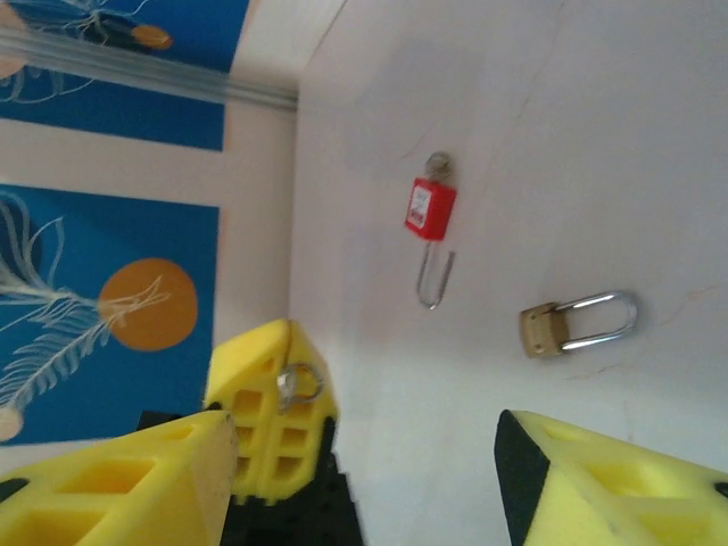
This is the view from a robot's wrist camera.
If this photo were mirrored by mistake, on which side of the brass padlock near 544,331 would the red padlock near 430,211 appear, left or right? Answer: Right
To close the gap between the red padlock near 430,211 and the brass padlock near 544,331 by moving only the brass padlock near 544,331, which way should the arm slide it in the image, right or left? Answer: Left
